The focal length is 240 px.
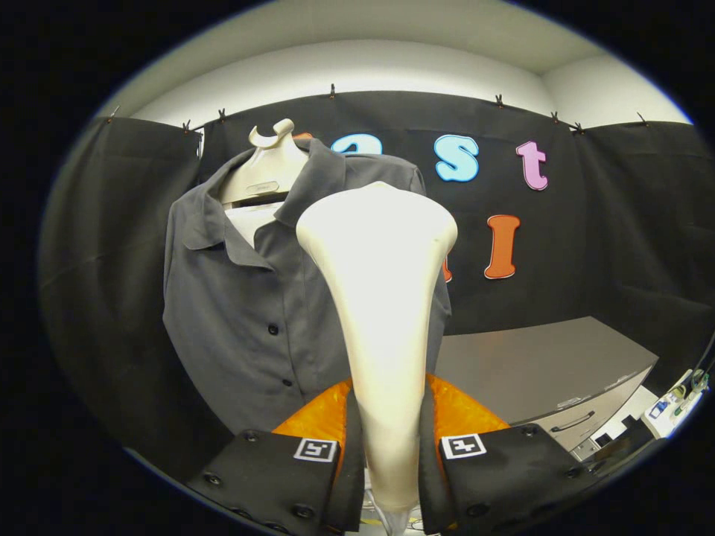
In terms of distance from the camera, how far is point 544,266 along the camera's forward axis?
0.964 meters

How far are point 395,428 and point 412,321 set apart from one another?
65 mm

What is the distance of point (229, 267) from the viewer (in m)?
0.293

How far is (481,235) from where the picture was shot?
3.123 feet

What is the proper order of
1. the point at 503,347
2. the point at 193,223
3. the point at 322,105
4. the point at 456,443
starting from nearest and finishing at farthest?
the point at 456,443
the point at 193,223
the point at 503,347
the point at 322,105

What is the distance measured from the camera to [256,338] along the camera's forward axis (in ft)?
0.995

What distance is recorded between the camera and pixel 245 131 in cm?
87.3

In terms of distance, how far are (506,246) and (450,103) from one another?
86.2 centimetres

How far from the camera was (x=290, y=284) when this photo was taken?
300 millimetres

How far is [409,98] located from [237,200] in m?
1.037

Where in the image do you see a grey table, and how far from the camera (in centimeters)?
(540, 365), 35.8 centimeters

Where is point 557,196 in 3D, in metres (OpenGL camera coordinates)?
(1.035, 0.456, -0.877)

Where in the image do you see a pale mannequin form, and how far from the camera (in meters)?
(268, 167), 0.295 meters

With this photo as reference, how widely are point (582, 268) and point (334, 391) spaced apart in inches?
60.70

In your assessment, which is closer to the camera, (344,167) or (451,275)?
(344,167)

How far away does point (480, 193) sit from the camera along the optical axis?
0.913 meters

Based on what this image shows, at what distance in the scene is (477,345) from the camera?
1.612 ft

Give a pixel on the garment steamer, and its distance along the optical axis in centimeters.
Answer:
(383,298), 11.1 centimeters

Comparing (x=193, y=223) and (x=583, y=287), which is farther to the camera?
(x=583, y=287)

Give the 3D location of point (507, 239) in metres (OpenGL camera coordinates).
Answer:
(0.691, 0.159, -0.951)

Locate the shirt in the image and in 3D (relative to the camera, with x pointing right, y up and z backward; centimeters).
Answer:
(242, 313), at (-16.2, -7.0, -30.1)
